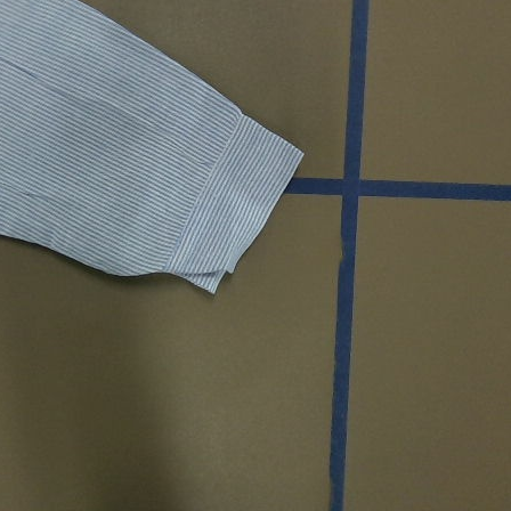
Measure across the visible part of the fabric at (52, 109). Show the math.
Actual size: about 14.6 cm
Endpoints: (20, 238), (80, 2)
Size in pixels = sqrt((80 - 20)^2 + (238 - 2)^2) = 244 px
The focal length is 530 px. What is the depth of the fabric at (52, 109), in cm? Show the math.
Distance from the camera = focal length * actual size / size in pixels = 530 * 14.6 / 244 = 31.7 cm
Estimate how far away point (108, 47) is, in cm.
31.8
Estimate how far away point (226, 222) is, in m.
0.315
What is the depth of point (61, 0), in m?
0.317
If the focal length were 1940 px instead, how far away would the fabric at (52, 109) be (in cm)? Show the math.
Distance from the camera = focal length * actual size / size in pixels = 1940 * 14.6 / 244 = 116.1 cm
